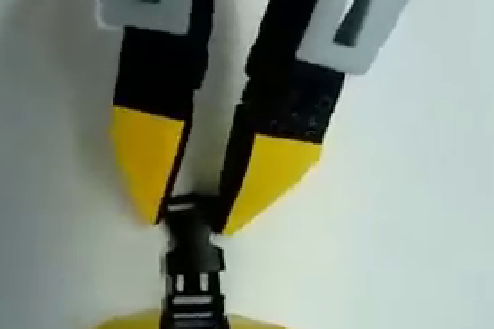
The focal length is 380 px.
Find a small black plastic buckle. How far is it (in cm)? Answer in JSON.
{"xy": [192, 306], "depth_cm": 12.5}
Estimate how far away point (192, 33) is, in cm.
9.3
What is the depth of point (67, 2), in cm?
16.1
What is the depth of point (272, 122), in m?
0.103
